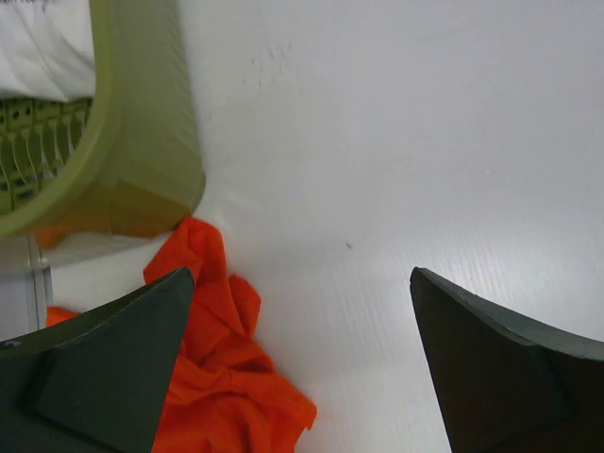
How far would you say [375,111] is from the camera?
0.337 meters

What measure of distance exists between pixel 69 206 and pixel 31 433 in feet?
0.517

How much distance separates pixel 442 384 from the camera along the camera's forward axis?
11.6cm

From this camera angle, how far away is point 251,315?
1.036ft

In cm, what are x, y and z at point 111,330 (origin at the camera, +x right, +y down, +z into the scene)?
(-4.6, 2.4, 8.8)

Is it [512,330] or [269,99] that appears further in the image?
[269,99]

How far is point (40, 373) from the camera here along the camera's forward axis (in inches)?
2.54

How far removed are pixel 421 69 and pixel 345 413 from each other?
0.309 m

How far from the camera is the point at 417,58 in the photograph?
0.338 m

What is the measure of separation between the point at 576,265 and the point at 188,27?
1.393 feet

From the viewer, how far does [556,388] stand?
63 mm

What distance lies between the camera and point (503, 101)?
32.0cm

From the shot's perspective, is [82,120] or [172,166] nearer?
[172,166]

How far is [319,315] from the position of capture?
319 millimetres

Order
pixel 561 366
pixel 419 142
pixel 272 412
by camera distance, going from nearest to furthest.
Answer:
pixel 561 366 → pixel 272 412 → pixel 419 142

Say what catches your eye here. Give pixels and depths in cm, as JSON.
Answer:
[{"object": "olive-green basket", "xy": [142, 142], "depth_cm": 23.1}, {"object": "rolled white t-shirt", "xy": [42, 48], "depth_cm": 32.1}]

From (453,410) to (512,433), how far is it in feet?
0.105

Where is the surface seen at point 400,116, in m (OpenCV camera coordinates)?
(0.087, -0.104, 0.333)
